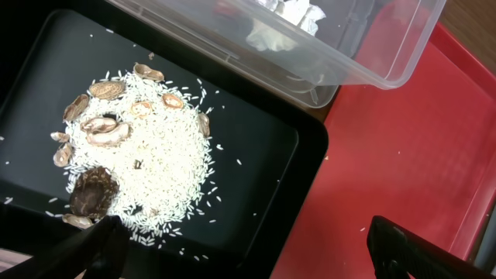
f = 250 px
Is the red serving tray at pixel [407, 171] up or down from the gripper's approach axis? Down.
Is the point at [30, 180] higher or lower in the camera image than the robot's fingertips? Higher.
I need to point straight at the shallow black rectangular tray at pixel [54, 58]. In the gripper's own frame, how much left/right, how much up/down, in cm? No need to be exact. 16cm left, 4cm up.
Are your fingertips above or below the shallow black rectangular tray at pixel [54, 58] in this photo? Below.
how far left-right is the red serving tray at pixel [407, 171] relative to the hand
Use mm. 204mm right.
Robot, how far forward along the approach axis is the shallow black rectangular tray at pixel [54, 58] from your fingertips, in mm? Roughly 139mm.
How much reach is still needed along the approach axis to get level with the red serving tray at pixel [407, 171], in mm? Roughly 199mm.
